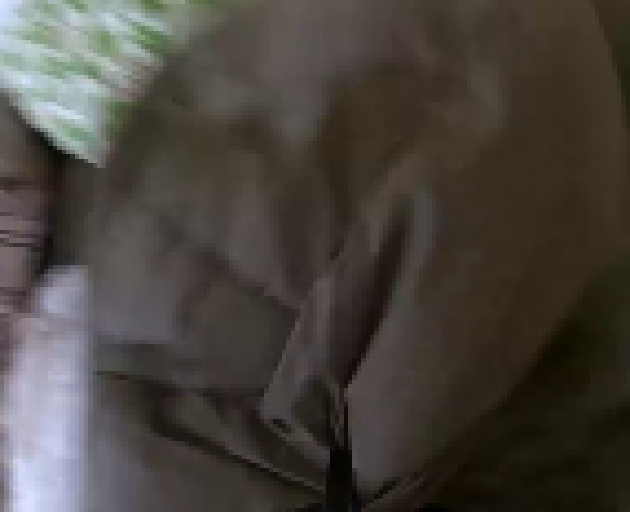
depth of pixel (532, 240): 3.9 inches
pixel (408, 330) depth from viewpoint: 4.1 inches
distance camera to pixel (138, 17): 13.9 inches
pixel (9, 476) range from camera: 23.1 inches
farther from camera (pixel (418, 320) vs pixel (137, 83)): pixel (137, 83)
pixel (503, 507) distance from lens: 4.6 inches
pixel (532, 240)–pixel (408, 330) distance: 1.3 inches
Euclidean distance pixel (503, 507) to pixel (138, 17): 15.5 inches
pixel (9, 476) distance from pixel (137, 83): 22.2 inches
